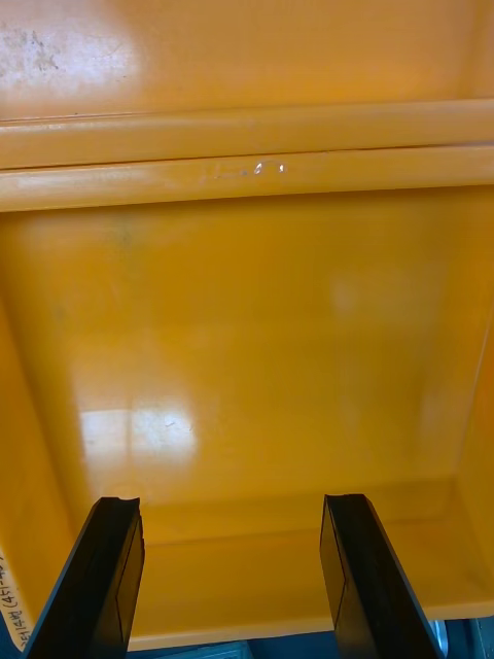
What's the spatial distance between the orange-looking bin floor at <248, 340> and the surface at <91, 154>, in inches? 5.6 in or so.
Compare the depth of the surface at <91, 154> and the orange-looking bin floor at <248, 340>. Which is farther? The orange-looking bin floor at <248, 340> sits farther back.
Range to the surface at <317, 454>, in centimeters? Roughly 29.4 cm.
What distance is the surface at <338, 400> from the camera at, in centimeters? The surface at <338, 400> sits about 27.6 cm away.
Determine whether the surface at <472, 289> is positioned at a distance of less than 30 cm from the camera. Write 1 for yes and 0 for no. 1
